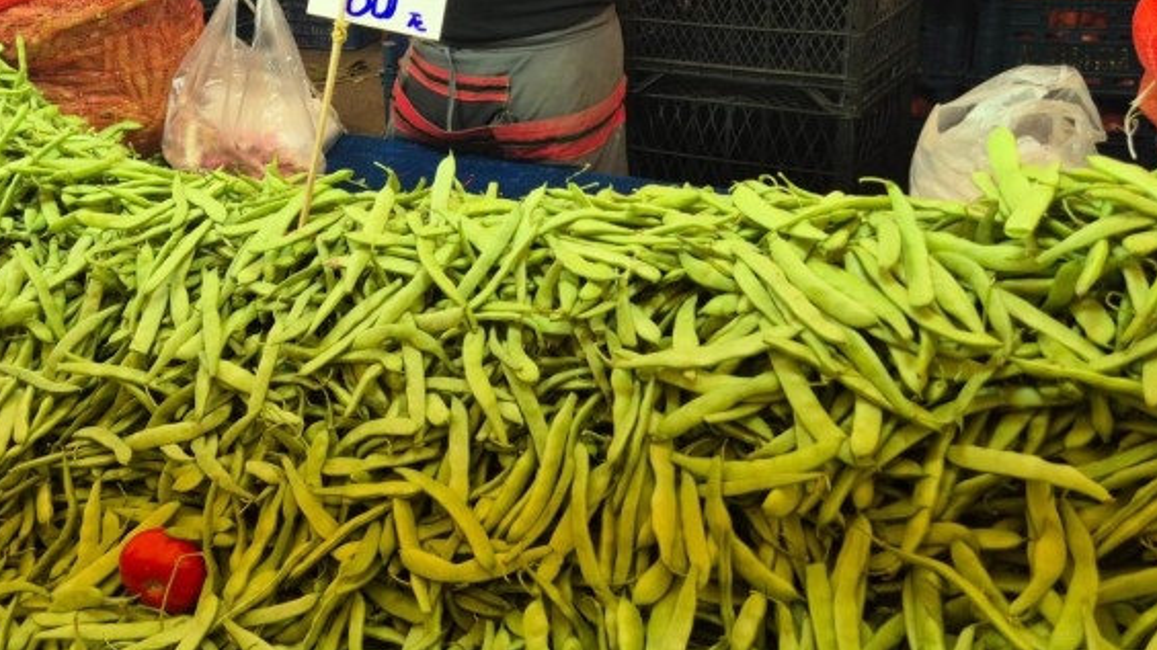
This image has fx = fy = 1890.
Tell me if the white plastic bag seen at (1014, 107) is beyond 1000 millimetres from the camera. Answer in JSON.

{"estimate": true}

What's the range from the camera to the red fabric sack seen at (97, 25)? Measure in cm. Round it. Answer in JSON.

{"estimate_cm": 286}

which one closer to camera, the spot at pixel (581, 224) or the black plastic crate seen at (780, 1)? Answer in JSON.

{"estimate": "spot at pixel (581, 224)"}

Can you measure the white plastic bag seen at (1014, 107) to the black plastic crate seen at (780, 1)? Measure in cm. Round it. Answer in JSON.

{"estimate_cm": 50}

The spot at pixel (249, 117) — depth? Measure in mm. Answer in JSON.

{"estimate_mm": 2854}

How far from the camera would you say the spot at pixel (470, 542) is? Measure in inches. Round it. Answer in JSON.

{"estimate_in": 76}

